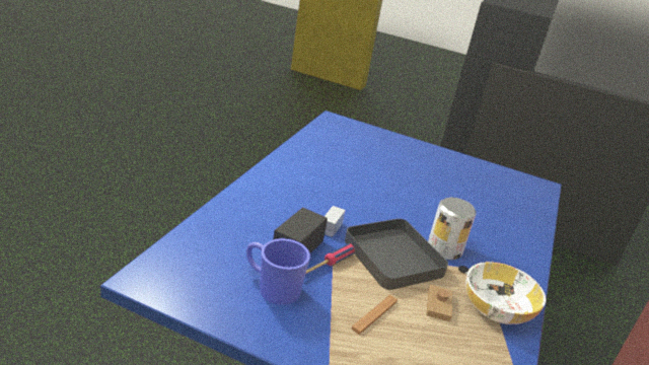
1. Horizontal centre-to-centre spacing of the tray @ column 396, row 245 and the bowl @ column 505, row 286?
0.22 m
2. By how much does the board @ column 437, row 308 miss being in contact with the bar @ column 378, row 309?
0.05 m
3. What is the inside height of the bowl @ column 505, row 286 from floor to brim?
0.04 m
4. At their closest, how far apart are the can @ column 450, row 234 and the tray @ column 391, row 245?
0.01 m
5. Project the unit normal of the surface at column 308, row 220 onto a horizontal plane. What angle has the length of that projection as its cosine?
90 degrees
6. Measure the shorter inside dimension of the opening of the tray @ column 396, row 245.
0.14 m
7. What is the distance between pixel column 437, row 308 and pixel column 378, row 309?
0.11 m
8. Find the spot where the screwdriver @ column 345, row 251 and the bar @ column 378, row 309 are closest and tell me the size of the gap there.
0.12 m
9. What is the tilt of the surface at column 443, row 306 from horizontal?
1 degree
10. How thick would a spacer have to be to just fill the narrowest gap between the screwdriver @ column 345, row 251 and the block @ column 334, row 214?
0.05 m
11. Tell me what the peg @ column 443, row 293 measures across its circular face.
0.02 m
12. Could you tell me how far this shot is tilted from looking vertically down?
60 degrees
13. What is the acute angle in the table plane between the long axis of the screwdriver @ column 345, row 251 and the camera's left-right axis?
46 degrees
